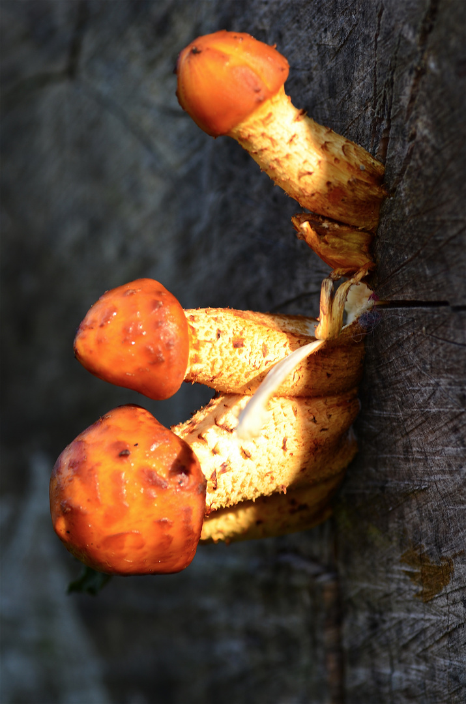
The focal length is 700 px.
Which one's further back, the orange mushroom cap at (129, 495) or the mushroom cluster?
The mushroom cluster.

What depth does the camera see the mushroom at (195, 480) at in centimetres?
18.5 centimeters.

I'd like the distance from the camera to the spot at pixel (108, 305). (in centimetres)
18.7 centimeters.

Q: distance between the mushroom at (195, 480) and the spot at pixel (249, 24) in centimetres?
18.5 centimeters.

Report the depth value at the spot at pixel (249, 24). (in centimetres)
27.4 centimeters.

